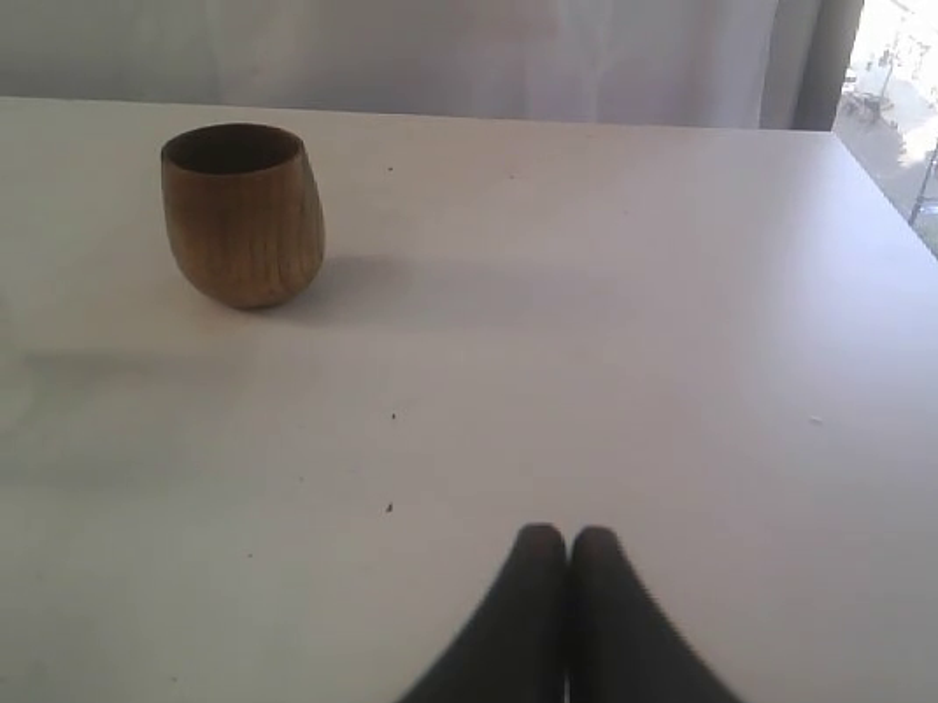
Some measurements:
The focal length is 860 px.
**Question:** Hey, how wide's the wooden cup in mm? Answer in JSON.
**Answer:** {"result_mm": 74}

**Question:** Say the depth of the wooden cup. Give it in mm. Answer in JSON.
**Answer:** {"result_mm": 415}

